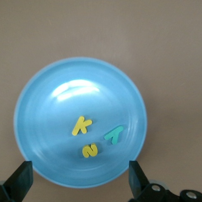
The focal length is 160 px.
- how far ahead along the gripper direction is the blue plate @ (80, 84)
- 10.3 cm
